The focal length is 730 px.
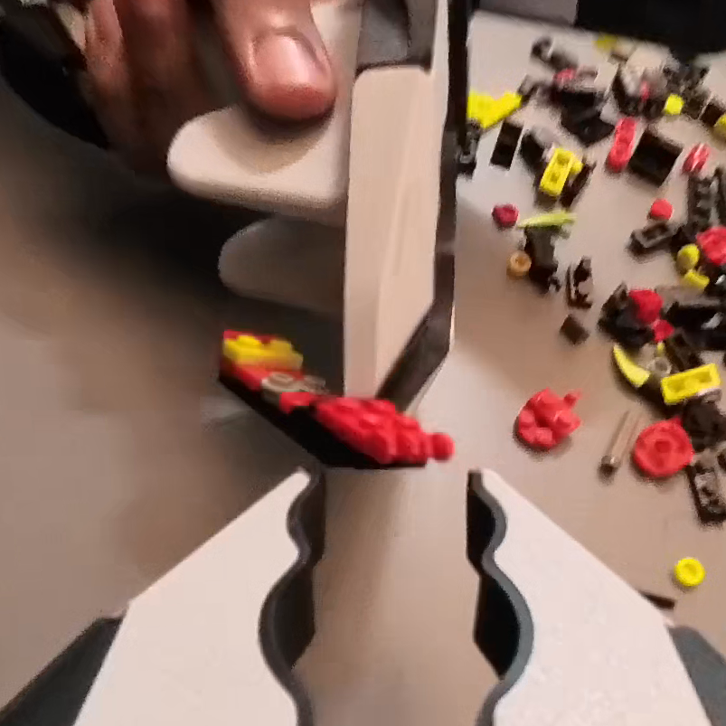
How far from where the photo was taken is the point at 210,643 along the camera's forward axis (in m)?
0.085

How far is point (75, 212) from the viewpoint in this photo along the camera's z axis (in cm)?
25.8

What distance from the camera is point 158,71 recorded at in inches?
8.06

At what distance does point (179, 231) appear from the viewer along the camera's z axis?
25.8cm

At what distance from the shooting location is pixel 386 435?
0.129m

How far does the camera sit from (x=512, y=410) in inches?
9.03

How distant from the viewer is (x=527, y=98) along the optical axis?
1.045ft
